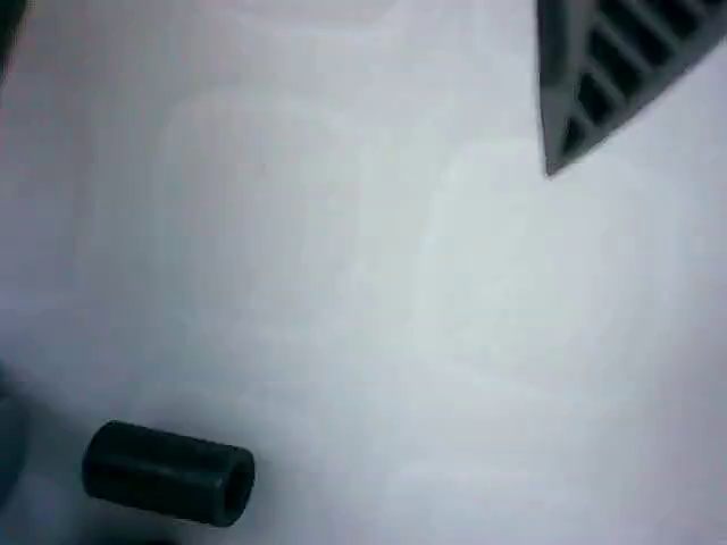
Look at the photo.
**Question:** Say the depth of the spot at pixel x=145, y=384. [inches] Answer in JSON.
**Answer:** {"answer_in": 8.5}

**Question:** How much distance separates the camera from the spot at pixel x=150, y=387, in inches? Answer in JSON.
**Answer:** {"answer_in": 8.5}

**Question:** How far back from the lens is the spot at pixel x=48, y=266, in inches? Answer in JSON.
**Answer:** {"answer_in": 8.3}

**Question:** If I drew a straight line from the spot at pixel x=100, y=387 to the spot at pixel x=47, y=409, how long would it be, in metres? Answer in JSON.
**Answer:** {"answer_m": 0.021}

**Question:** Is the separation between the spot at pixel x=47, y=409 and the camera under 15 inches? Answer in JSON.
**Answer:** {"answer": true}

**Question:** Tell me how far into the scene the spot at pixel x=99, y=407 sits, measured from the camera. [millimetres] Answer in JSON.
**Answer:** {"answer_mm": 212}

